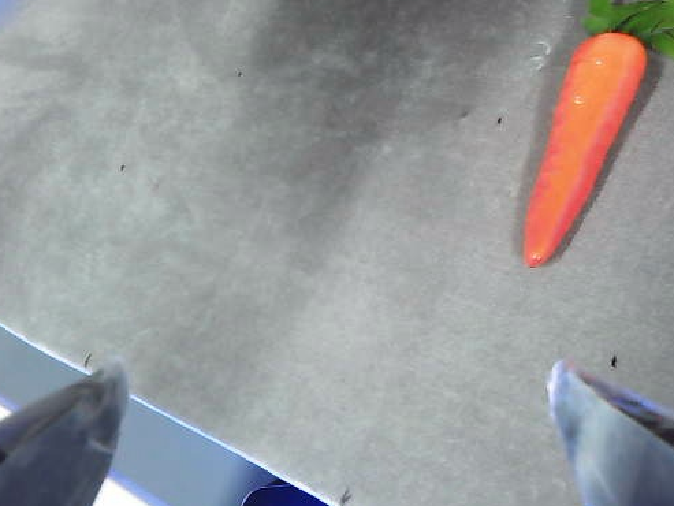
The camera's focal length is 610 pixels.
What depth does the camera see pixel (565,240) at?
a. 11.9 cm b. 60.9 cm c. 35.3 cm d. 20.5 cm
c.
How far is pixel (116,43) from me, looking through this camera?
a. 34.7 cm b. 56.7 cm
b.
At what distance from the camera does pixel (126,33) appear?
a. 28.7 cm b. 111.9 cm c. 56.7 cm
c.
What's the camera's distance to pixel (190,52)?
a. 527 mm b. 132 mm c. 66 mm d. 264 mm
a.
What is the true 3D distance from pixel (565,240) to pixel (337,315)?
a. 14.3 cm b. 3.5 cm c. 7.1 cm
a.
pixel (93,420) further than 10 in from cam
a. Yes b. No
b.
